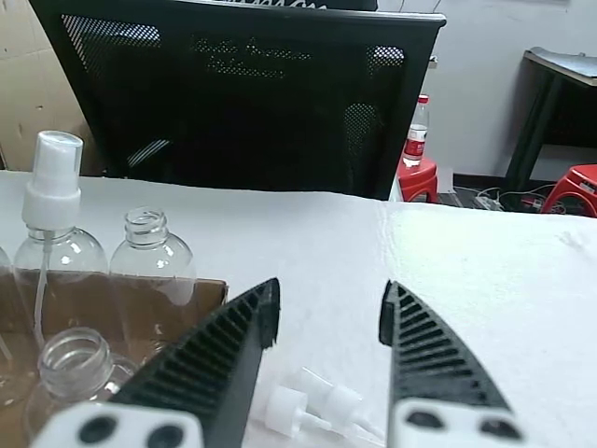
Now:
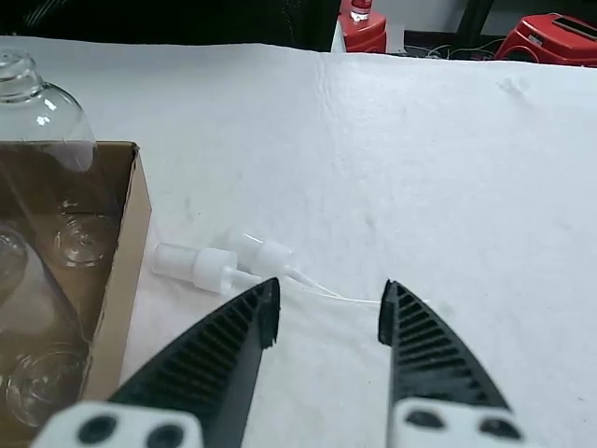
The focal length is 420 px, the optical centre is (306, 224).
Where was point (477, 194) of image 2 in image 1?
[548, 349]
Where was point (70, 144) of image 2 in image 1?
[180, 285]
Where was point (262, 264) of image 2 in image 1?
[332, 409]
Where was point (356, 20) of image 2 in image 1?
[408, 165]
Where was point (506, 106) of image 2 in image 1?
[569, 259]
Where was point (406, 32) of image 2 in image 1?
[455, 174]
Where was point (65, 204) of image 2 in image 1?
[158, 332]
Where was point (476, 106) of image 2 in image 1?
[537, 258]
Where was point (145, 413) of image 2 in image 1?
on the gripper
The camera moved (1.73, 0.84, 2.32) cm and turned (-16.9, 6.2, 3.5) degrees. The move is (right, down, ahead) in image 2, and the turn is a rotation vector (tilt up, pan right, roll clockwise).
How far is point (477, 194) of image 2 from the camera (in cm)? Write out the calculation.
Match in image 1: (548, 349)
Lens distortion: small
Corrected for the turn = (548, 349) rotated by (16.9, -6.2, -3.5) degrees = (486, 206)
Parallax in y = 206 - 194 = 12 px
Pixels from centre = 206 - 224 = -18 px
Depth = (focal length * move down - pixels from centre * move ahead) / parallax = (420 * 0.84 - (-18) * 2.32) / 12 = (352.8 - (-41.76)) / 12 = 394.56 / 12 = 32.9 cm
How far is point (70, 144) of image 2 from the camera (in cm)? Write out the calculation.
Match in image 1: (180, 285)
Lens distortion: small
Corrected for the turn = (180, 285) rotated by (16.9, -6.2, -3.5) degrees = (129, 169)
Parallax in x = 129 - 70 = 59 px
Pixels from centre = 129 - 306 = -177 px
Depth = (focal length * move right - pixels from centre * move ahead) / parallax = (420 * 1.73 - (-177) * 2.32) / 59 = (726.6 - (-410.64)) / 59 = 1137.24 / 59 = 19.3 cm
